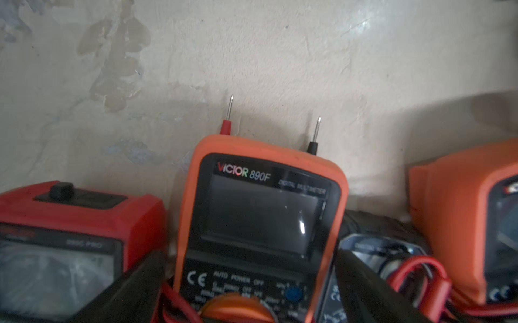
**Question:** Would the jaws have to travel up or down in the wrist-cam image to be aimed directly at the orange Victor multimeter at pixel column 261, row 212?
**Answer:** I'd say up.

